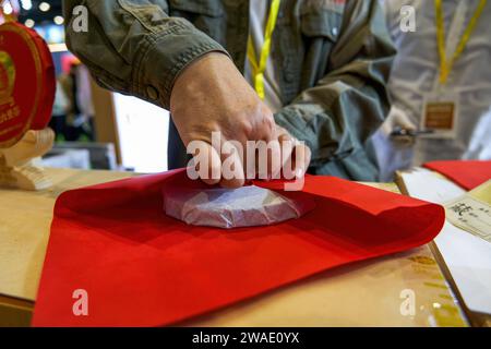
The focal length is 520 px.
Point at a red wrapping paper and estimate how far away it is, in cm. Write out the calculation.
Pixel: (203, 256)
Endpoints: (43, 273), (442, 217)
Size in pixels = √((442 - 43)² + (273 - 217)²) = 403 px
True size ≈ 37.0 cm
Distance = focal length · true size / size in pixels = 520 · 37.0 / 403 = 47.7 cm
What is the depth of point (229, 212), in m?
0.52
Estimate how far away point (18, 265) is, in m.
0.48
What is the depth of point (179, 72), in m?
0.55
